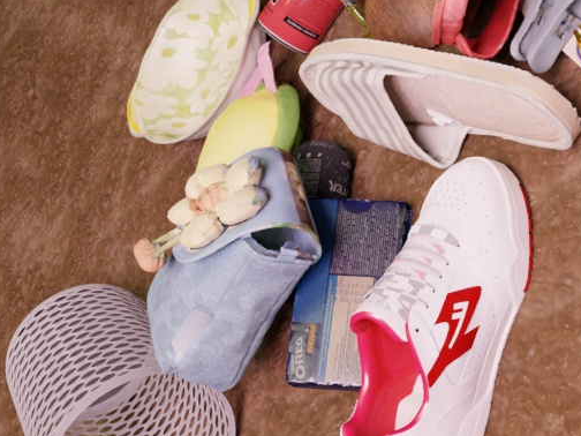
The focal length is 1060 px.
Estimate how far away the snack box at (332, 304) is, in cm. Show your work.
Edge pixels: (362, 199), (330, 388)
Actual size ~ 15.1 cm
Size in the image = sqrt((362 - 330)**2 + (388 - 199)**2) = 192 px
Depth = focal length * actual size / size in the image = 1060 * 15.1 / 192 = 83.4 cm
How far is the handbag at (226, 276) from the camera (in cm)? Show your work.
Edge pixels: (297, 169), (164, 372)
Actual size ~ 18.9 cm
Size in the image = sqrt((297 - 164)**2 + (372 - 169)**2) = 243 px
Depth = focal length * actual size / size in the image = 1060 * 18.9 / 243 = 82.4 cm
